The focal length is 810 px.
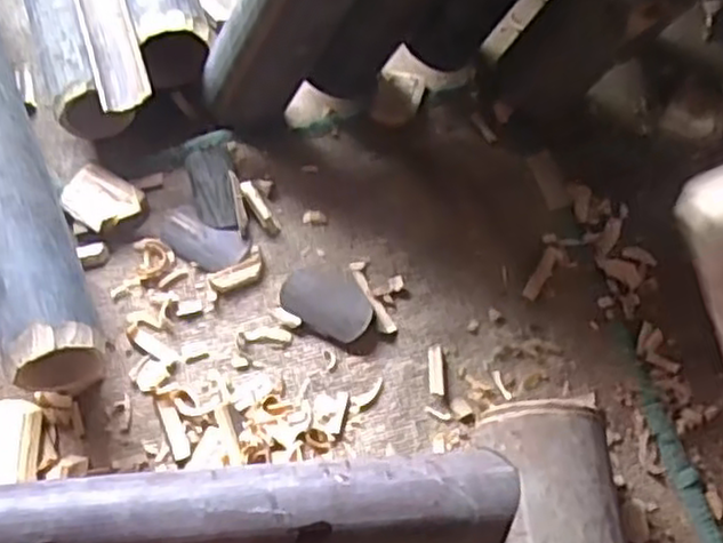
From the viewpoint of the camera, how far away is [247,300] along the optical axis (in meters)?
0.571

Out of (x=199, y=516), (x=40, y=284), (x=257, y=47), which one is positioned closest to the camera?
(x=199, y=516)

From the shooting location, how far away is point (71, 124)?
0.599 m

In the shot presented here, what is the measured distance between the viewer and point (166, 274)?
57.3 centimetres

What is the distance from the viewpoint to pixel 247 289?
57.5 cm

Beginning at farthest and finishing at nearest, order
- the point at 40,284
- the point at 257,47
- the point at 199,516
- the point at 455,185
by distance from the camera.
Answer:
the point at 455,185, the point at 257,47, the point at 40,284, the point at 199,516

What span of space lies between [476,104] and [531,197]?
0.094 m

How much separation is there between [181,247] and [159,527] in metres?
0.215

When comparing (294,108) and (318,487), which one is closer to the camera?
(318,487)

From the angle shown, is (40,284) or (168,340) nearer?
(40,284)

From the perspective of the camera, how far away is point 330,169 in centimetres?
60.9

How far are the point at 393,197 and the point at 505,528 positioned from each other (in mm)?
260

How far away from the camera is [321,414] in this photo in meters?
0.535

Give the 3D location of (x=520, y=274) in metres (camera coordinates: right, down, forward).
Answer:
(0.114, 0.003, 0.585)

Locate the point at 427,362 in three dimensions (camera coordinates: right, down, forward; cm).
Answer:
(4.5, 6.3, 55.1)

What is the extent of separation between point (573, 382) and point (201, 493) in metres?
0.262

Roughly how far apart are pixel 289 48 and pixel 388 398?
24.4 centimetres

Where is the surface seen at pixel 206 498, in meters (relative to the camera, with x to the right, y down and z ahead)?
(-0.087, 0.128, 0.446)

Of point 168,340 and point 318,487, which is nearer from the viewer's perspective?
point 318,487

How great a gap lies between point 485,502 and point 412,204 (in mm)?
239

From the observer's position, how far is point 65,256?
515mm

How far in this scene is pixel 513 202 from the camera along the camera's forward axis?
0.612 metres

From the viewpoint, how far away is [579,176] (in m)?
0.622
